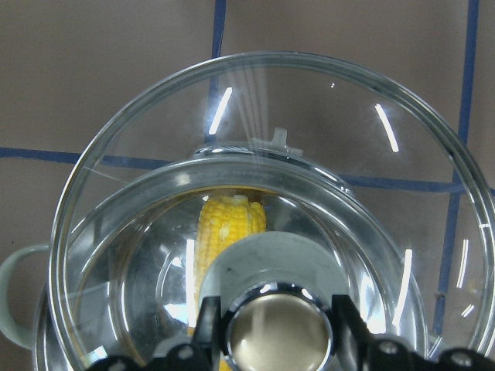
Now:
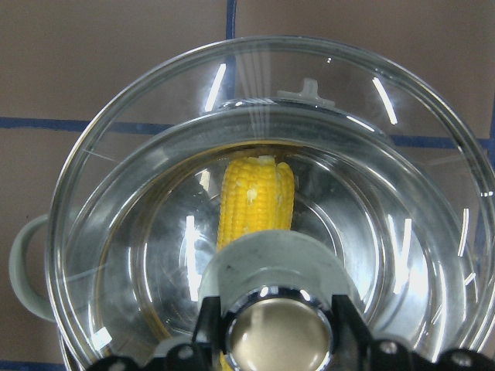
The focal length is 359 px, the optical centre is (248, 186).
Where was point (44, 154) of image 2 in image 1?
[33, 183]
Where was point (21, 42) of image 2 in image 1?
[19, 79]
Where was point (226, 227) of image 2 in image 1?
[199, 262]
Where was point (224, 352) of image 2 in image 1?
moved
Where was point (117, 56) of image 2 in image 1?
[109, 95]
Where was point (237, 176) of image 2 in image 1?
[211, 215]
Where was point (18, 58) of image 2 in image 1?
[16, 93]
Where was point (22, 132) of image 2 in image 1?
[14, 162]
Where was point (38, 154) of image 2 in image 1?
[27, 183]
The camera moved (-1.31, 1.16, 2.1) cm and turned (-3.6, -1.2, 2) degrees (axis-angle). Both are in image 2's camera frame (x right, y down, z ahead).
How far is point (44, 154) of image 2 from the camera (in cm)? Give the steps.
Match in image 1: (33, 183)
Lens distortion: small
With the camera's turn undone = (33, 183) rotated by (3.6, 1.2, -2) degrees = (42, 168)
Disparity in y = 168 - 154 = 14 px
Pixels from centre = 168 - 186 = -18 px
Depth = (focal length * move down - pixels from centre * move ahead) / disparity = (359 * 1.16 - (-18) * 2.1) / 14 = (416.44 - (-37.8)) / 14 = 454.24 / 14 = 32.4 cm
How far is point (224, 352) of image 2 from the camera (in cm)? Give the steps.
Match in image 1: it moved, so can't triangulate
Estimated depth: about 13.9 cm
